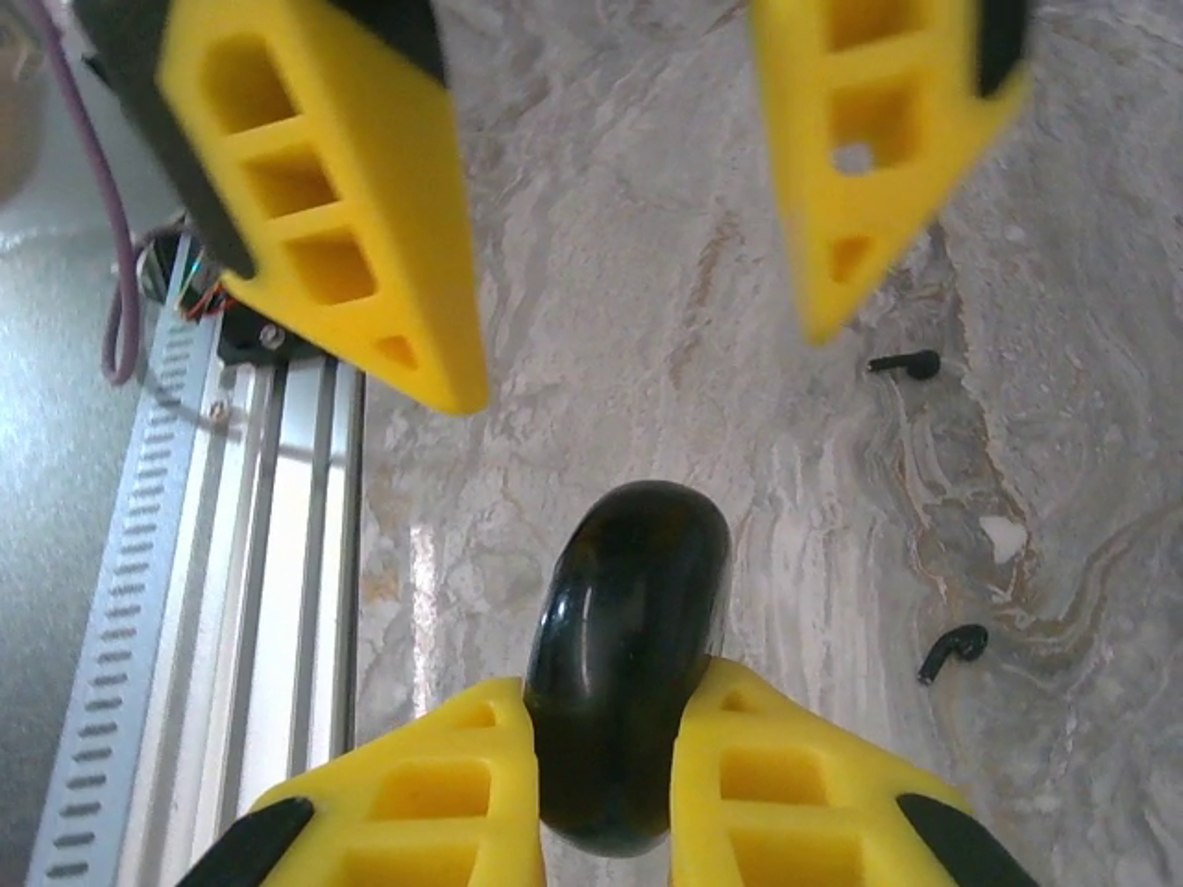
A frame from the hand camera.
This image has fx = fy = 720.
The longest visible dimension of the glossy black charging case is 1.8 inches.
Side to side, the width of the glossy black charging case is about 0.8 inches.
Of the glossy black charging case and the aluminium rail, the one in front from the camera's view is the glossy black charging case.
